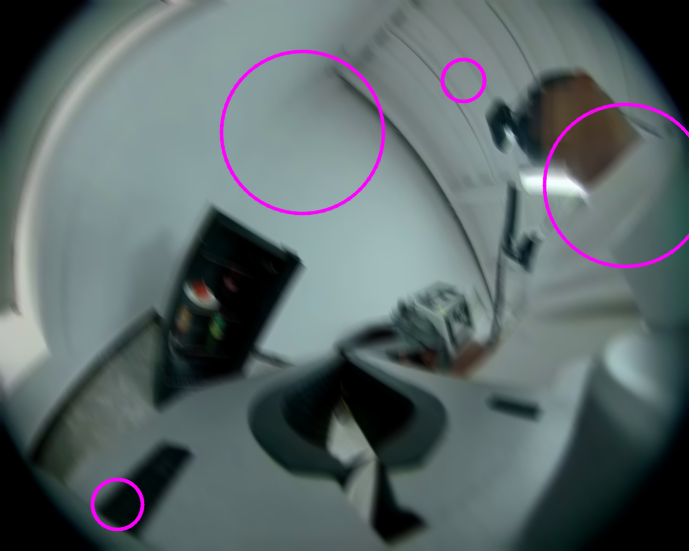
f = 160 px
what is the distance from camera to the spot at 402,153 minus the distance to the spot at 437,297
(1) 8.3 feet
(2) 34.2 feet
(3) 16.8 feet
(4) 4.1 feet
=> (4)
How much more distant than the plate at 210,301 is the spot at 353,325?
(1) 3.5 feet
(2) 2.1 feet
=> (1)
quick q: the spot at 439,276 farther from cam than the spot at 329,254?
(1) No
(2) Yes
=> (2)
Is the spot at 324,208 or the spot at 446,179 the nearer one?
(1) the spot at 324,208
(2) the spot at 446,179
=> (1)
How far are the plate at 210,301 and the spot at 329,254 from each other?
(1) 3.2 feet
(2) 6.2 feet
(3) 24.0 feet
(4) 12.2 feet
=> (1)
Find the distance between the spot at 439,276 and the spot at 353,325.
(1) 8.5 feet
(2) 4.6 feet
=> (2)
